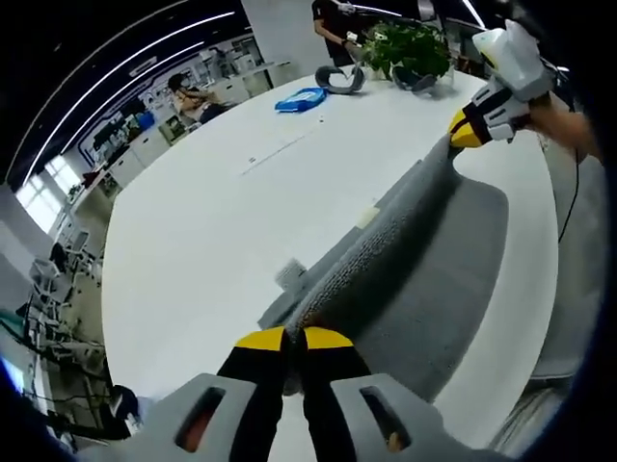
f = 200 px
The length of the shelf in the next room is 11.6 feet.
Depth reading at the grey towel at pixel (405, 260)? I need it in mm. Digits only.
183

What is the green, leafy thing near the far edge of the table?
It is a plant.

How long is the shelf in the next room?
The shelf in the next room is 11.6 feet long.

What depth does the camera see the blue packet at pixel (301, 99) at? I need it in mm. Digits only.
518

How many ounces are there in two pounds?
There are 32 ounces in two pounds.

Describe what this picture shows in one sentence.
Two grippers are holding up the edge of a piece of grey cloth over a white table in an office-like room.

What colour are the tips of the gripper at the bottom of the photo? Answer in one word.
Yellow

